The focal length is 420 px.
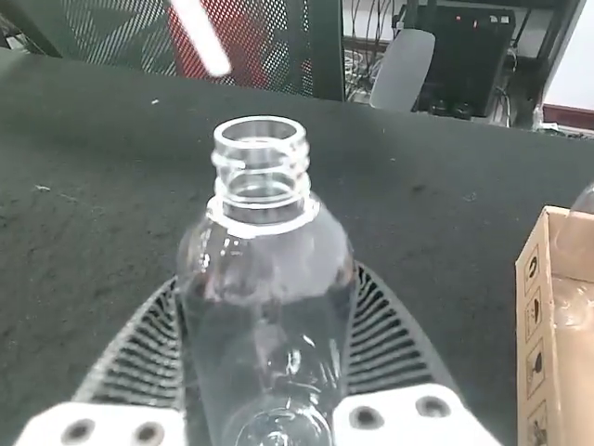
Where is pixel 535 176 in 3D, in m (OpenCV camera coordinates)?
(0.188, -0.038, 0.342)

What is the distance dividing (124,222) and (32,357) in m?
0.112

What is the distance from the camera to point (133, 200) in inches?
13.39

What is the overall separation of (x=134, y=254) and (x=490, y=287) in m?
0.242

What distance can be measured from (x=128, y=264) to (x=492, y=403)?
24.0 centimetres

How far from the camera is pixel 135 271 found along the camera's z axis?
28.5cm

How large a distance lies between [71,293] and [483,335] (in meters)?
0.257

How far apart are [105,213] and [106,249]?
41mm

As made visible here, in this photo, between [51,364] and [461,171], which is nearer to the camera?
[51,364]

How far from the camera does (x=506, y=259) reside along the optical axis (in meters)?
0.285

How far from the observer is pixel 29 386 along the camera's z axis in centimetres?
22.9

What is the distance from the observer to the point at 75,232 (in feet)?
1.025

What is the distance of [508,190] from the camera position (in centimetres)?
33.2

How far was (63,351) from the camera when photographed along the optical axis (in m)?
0.245

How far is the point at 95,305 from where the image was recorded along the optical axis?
0.267 m

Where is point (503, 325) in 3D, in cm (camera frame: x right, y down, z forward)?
(11.8, 6.1, 24.9)

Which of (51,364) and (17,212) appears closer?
(51,364)

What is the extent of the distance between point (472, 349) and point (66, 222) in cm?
29.7

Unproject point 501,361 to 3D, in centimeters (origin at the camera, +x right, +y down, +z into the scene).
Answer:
(11.0, 7.7, 23.4)

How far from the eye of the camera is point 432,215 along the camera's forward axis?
314 mm
